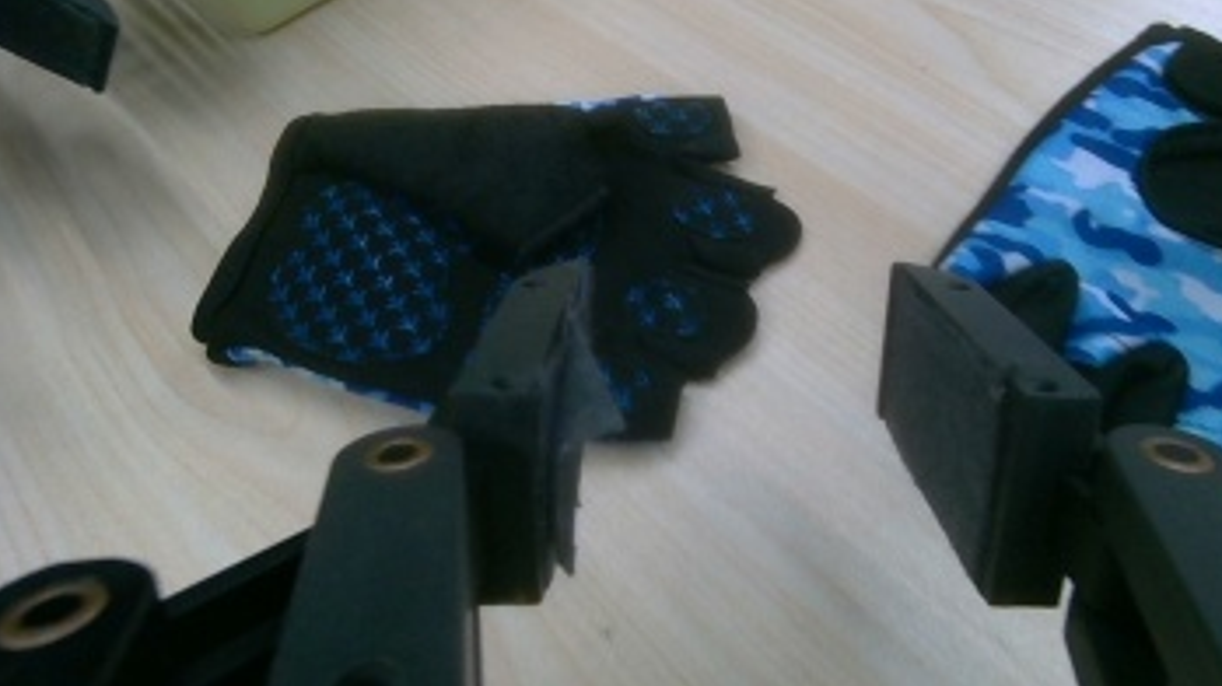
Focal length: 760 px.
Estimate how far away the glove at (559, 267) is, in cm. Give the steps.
Actual span ~ 12.1 cm
Endpoints: (218, 267), (761, 267)
Span in pixels = 761 - 218 = 543 px
Distance = focal length * actual span / span in pixels = 760 * 12.1 / 543 = 16.9 cm
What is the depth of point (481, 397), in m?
0.069
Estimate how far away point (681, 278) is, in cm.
16.4
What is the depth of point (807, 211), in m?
0.180
